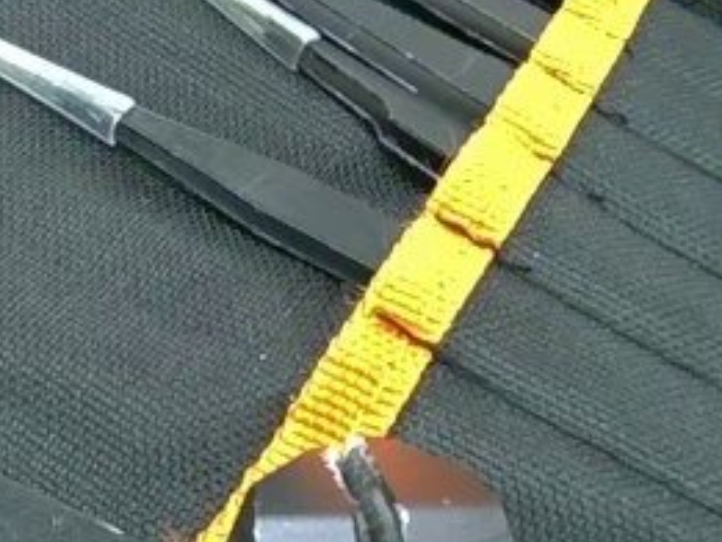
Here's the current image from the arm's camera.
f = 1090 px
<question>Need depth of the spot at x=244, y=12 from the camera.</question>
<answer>14.6 centimetres.</answer>
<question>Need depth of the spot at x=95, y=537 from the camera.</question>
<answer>10.2 centimetres.</answer>
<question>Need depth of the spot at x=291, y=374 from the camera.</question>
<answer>12.0 centimetres.</answer>
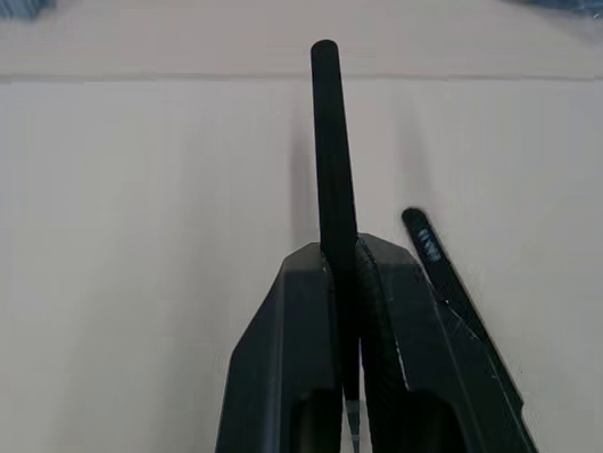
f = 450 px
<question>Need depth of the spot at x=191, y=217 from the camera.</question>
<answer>16.4 centimetres.</answer>
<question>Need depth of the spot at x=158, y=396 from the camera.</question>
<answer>12.5 centimetres.</answer>
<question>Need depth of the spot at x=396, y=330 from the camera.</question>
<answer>6.4 centimetres.</answer>
